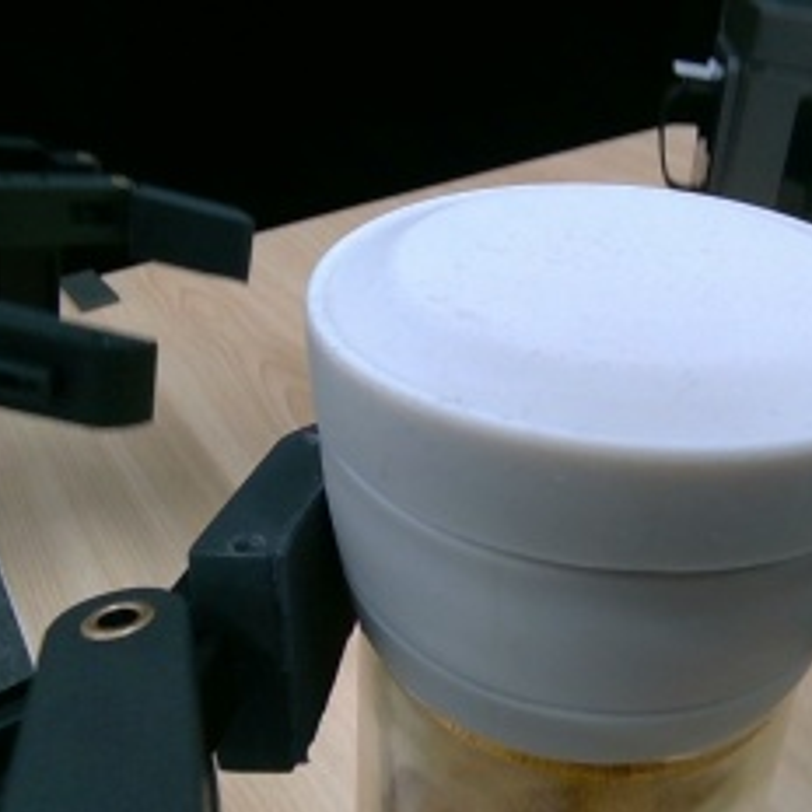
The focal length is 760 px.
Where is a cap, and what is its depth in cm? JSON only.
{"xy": [628, 351], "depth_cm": 6.0}
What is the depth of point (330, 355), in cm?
6.0
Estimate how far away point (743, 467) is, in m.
0.052
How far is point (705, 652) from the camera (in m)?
0.062
